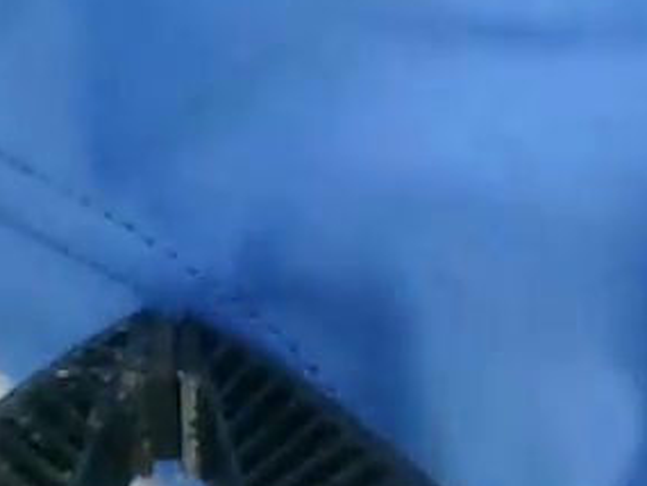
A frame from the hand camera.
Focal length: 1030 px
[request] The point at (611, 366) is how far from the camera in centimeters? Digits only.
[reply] 12.6
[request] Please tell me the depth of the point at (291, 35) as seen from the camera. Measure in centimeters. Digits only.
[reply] 10.8
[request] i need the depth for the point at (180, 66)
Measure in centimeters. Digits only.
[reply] 10.9
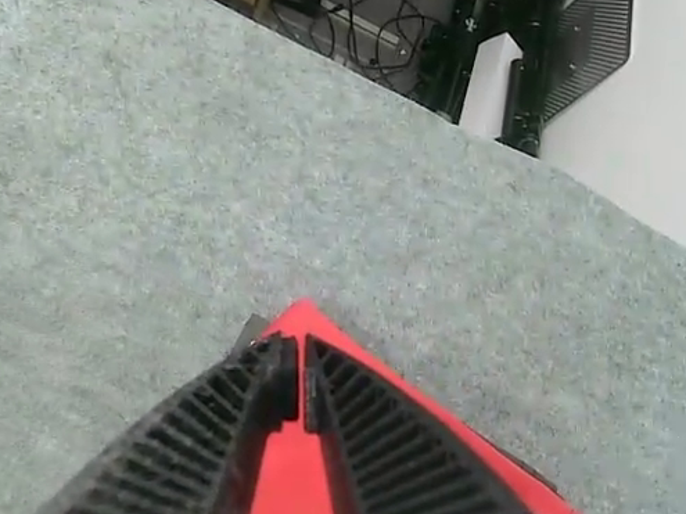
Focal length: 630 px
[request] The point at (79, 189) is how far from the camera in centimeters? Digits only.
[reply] 32.1
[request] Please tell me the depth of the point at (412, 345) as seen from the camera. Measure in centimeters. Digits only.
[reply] 35.2
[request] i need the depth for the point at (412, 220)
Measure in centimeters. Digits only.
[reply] 37.6
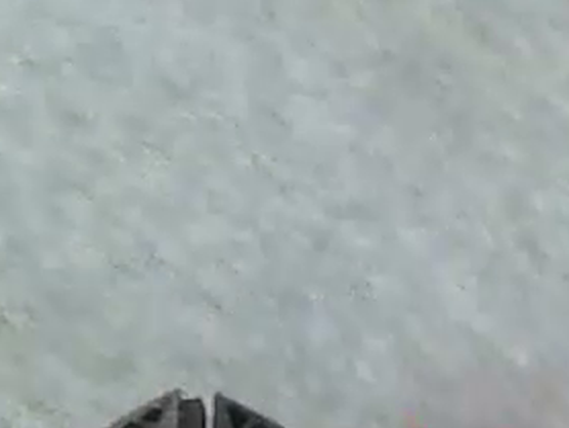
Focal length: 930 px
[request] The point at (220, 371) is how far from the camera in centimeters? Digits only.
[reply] 28.8
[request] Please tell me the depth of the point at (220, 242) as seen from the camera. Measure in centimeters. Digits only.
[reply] 30.0
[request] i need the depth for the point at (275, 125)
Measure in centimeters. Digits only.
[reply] 31.7
